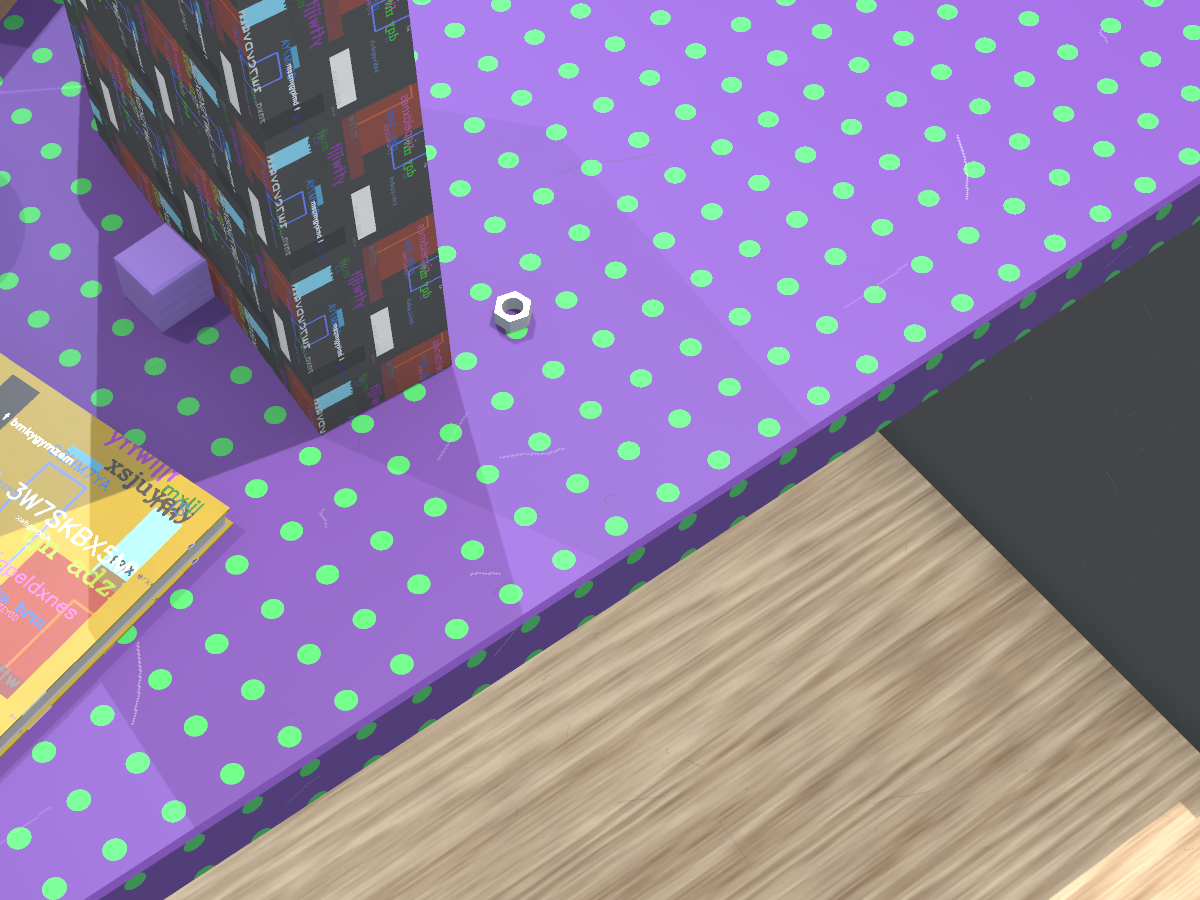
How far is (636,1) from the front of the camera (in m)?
1.152

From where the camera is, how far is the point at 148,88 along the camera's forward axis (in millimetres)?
1003

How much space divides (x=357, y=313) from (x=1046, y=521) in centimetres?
80.2

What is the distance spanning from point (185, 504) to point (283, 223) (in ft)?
0.413

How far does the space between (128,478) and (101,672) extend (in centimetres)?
7.5

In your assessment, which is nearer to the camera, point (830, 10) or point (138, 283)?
point (138, 283)

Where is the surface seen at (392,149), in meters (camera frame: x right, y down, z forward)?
(-0.069, -0.100, 0.938)

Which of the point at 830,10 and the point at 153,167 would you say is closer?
the point at 153,167

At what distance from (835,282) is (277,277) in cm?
22.2

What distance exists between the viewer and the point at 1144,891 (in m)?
1.647

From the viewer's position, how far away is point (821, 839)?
5.486 feet

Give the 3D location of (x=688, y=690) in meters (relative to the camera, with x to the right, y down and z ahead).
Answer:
(0.054, 0.148, 1.733)

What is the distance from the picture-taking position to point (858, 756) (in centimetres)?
170.3

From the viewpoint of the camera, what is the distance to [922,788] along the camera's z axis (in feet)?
5.543

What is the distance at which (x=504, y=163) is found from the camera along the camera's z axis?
1105 millimetres

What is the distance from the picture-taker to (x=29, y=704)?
37.76 inches

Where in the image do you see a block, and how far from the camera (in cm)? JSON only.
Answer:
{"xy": [164, 277], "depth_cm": 104.5}

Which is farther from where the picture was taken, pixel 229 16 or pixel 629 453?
pixel 629 453
